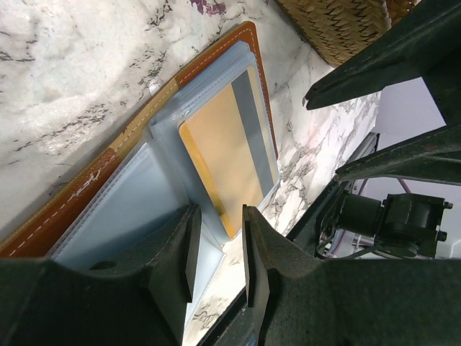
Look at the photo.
1. Give the lateral move that would center the gripper on the leather cover at pixel (34,238). Roughly is fine. Reply in plain English.
To line the gripper up with the leather cover at pixel (34,238), it needs to move 53 millimetres left.
2. How far must I translate sideways so my jaws align with the woven straw basket at pixel (340,28)? Roughly is fine. Reply in plain English.
The left/right displacement of the woven straw basket at pixel (340,28) relative to the tool tip is 79 millimetres right.
3. How far must the jaws travel forward to reach the level of the woven straw basket at pixel (340,28)? Roughly is fine. Reply in plain English.
The approach depth from the fingertips to the woven straw basket at pixel (340,28) is about 114 millimetres.
